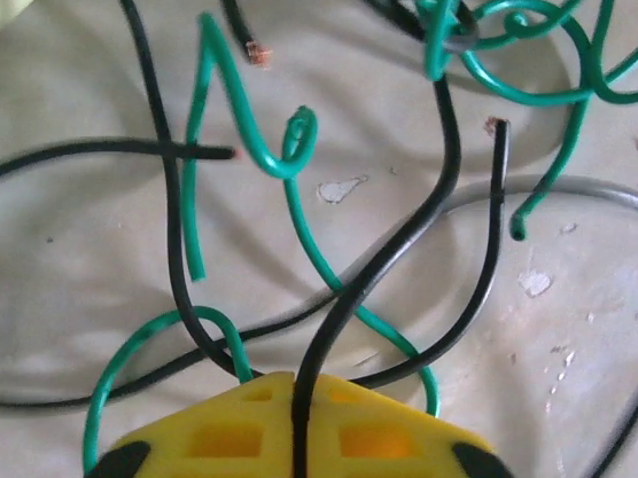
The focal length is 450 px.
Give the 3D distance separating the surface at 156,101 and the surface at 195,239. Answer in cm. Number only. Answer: 3.5
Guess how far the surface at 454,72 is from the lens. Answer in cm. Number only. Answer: 11.4
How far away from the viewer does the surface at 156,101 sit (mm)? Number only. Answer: 108
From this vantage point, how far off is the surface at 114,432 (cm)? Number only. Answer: 10.8
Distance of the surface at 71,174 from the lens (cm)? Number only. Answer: 10.8
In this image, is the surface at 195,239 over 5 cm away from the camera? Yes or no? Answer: yes
